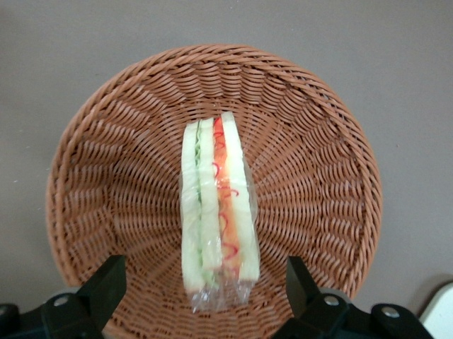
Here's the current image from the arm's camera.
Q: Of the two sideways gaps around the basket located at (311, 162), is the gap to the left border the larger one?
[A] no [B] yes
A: [B]
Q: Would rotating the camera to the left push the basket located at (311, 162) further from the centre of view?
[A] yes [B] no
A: [A]
